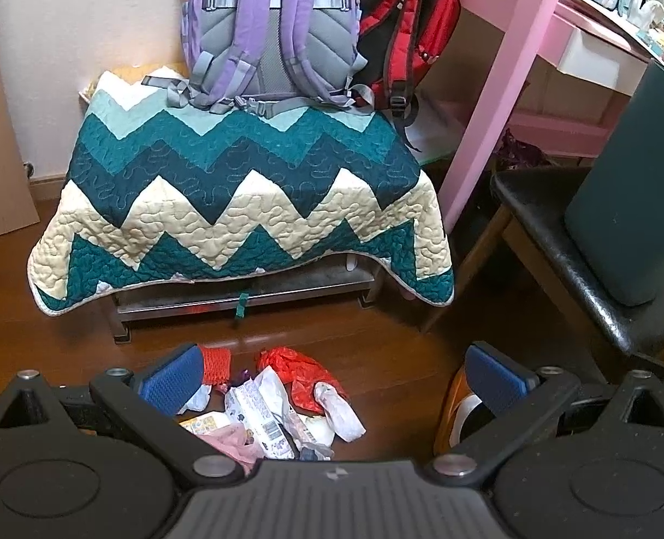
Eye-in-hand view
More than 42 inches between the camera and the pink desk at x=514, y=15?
No.
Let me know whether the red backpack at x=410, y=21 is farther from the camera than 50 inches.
No.
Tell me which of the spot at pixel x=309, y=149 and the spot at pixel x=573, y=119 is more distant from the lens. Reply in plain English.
The spot at pixel x=573, y=119 is further.
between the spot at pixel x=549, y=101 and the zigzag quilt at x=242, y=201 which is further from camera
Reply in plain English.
The spot at pixel x=549, y=101 lies farther out.
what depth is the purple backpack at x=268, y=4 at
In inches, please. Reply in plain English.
24.5 inches or so.
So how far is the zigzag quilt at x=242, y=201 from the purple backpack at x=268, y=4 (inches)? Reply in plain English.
About 15.1 inches, straight-line.
